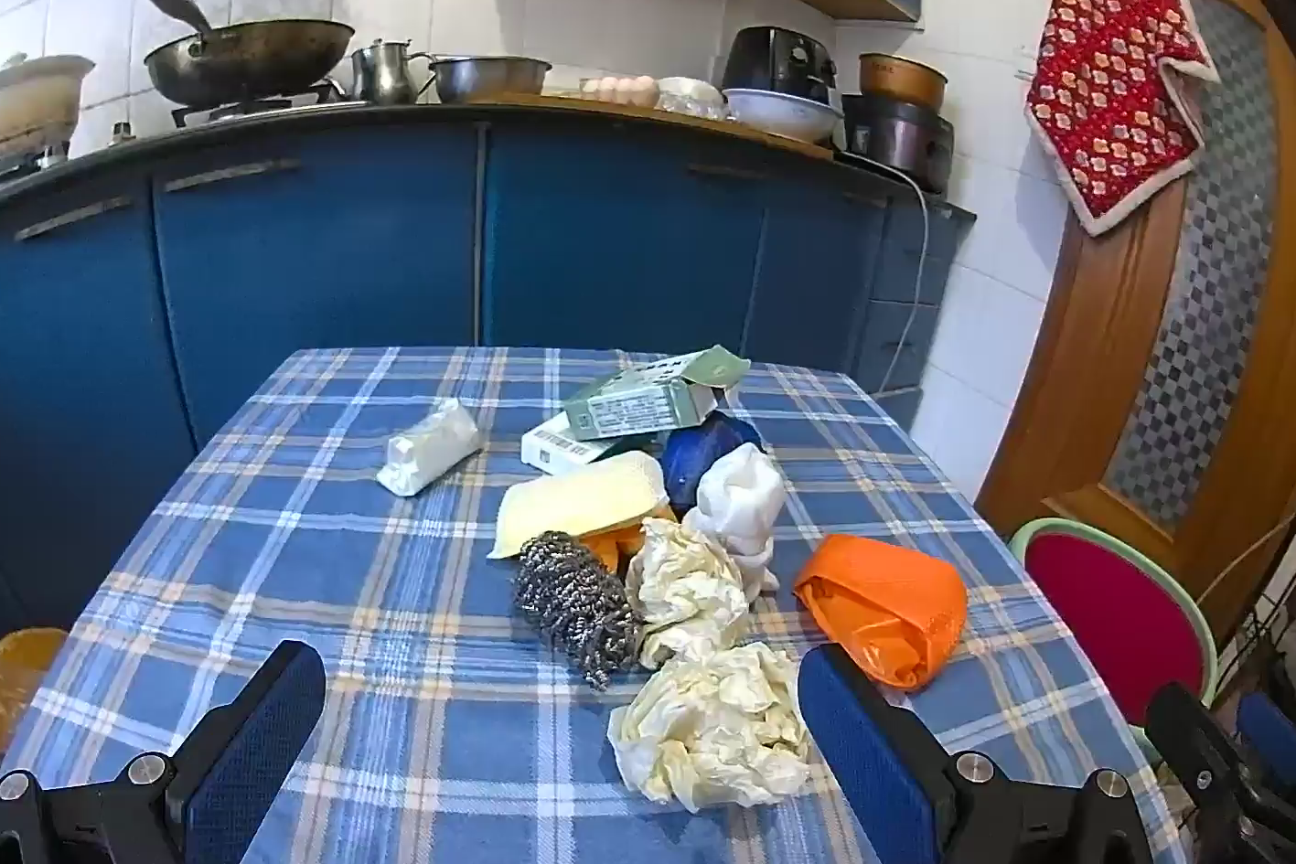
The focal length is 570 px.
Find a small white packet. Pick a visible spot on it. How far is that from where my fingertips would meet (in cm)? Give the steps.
Where the fingertips would meet: at (565, 628), depth ≈ 13.1 cm
Small white packet: at (419, 453), depth ≈ 31.6 cm
Ahead = object depth - fingertip depth = 31.6 - 13.1 = 18.5 cm
Right of the fingertips ≈ -8.4 cm
Down from the fingertips ≈ -5.0 cm
Distance = sqrt(ahead^2 + right^2 + down^2) = sqrt(18.5^2 + (-8.4)^2 + (-5.0)^2) = 20.9 cm
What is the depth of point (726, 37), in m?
1.055
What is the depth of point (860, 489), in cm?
35.4
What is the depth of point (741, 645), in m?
0.241
